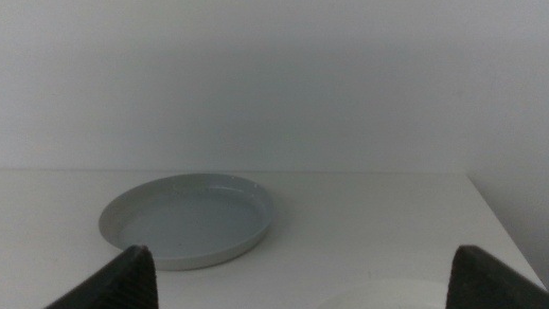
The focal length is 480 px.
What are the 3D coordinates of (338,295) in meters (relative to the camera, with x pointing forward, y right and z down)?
(0.409, 0.055, 0.121)

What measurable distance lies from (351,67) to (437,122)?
5.31 inches

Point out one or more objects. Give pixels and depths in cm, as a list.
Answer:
- grey bowl [189, 219]: 54.7 cm

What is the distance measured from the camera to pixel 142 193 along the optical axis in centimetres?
57.7

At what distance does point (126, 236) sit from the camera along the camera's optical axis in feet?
1.676

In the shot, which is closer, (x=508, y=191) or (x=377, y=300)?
(x=377, y=300)

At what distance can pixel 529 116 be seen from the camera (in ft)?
2.022

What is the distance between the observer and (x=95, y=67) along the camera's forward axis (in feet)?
2.015

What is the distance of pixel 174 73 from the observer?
613 millimetres

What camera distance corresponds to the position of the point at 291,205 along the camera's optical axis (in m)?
0.583

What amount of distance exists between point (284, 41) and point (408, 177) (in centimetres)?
25.0

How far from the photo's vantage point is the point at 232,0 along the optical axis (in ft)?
1.887

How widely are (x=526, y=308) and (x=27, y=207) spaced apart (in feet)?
1.967

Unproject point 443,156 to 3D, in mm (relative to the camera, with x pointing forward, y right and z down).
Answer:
(641, 225, 2)

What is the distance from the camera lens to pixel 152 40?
597mm

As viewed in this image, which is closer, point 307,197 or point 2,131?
point 307,197

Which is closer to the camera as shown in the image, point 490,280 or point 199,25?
point 490,280

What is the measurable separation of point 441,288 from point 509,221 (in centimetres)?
32.6
